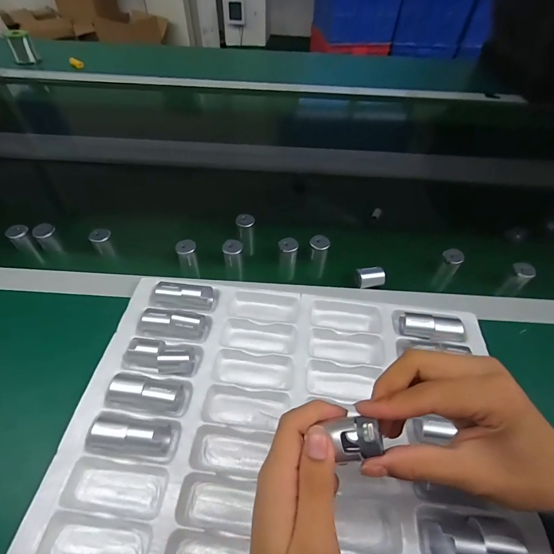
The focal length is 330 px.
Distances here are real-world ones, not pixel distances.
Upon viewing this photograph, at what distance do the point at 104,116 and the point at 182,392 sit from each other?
1.919 m

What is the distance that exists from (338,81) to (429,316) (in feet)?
6.877

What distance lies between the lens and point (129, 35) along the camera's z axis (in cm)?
228.0

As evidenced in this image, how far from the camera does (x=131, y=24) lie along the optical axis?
221.9 centimetres

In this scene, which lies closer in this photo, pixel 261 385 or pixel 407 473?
pixel 407 473

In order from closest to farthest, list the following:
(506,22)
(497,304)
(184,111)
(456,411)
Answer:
(456,411), (497,304), (506,22), (184,111)

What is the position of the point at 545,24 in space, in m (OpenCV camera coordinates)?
(0.686, -0.644, 0.846)

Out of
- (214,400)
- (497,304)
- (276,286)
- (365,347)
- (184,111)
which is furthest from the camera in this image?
(184,111)

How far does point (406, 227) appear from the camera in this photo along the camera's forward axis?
2.863 feet

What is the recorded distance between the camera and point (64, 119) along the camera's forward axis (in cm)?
166.3

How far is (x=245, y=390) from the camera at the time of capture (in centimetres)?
38.1

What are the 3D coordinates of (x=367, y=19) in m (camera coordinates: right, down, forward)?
(0.555, -1.575, 2.028)

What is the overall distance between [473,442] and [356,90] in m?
2.301

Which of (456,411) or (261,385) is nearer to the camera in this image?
(456,411)

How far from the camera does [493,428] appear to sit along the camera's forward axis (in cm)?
19.4

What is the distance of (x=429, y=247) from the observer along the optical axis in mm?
836

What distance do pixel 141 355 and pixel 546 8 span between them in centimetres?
122.1

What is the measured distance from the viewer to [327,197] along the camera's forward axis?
0.974 metres

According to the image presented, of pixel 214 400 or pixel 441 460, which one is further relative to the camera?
pixel 214 400

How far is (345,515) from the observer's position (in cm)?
31.4

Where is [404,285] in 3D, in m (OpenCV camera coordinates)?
(0.341, 0.022, 0.890)

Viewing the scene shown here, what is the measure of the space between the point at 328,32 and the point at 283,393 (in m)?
2.595

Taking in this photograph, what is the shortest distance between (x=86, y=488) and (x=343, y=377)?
28.7 cm
